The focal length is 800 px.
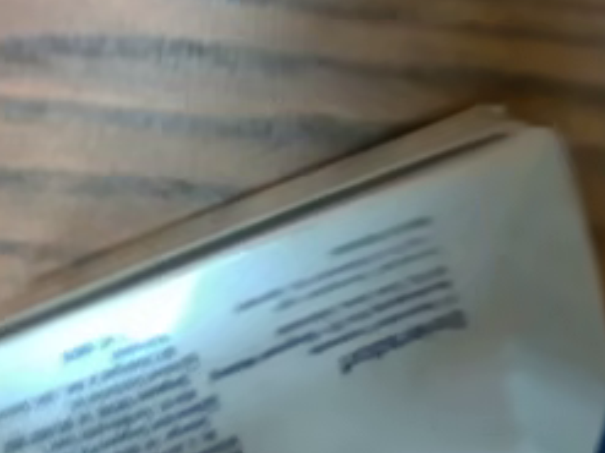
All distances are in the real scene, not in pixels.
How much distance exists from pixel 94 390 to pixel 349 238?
0.100ft

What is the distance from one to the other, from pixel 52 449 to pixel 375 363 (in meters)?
0.035

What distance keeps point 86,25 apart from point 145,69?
0.39 inches

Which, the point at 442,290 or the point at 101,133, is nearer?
the point at 442,290

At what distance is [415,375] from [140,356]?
0.092 ft

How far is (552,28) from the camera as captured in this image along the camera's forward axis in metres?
0.110

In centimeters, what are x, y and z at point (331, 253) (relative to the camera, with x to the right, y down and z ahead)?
(0.3, 0.3, 7.8)

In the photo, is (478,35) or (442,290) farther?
(478,35)

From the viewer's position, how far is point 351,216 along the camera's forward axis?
3.06 inches

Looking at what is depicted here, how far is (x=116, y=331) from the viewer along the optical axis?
8.0cm

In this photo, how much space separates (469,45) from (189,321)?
2.28 inches

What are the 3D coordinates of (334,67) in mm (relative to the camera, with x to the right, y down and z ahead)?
(4, -22, 113)

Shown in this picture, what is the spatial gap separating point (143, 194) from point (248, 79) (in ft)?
0.077

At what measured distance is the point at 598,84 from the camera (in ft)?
0.365

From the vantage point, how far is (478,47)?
0.111m

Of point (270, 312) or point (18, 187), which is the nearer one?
point (270, 312)

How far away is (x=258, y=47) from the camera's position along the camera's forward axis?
0.114 meters

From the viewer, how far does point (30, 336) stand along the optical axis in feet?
0.264

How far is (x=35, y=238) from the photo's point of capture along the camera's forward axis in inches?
4.85

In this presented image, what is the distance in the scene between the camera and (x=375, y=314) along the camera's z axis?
0.260 feet

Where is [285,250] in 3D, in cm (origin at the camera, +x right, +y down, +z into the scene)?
(-0.2, 0.3, 7.8)
